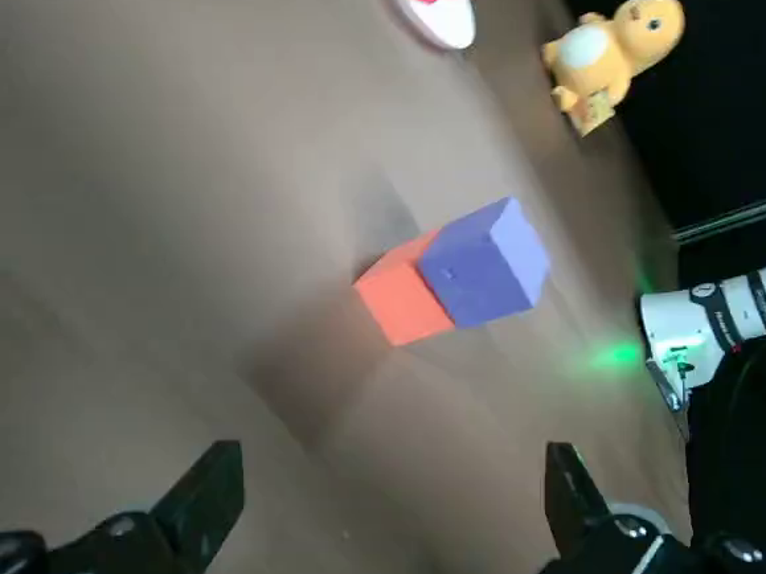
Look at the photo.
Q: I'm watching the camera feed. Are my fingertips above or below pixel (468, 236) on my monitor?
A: Below.
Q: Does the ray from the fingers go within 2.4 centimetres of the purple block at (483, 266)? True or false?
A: False.
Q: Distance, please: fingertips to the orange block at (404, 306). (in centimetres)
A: 22.3
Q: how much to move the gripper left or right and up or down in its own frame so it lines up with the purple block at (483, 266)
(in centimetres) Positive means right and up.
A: [4.2, 3.9]
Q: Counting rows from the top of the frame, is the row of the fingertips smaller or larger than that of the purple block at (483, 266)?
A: Larger.
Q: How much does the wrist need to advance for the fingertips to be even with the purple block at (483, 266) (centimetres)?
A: 18.2
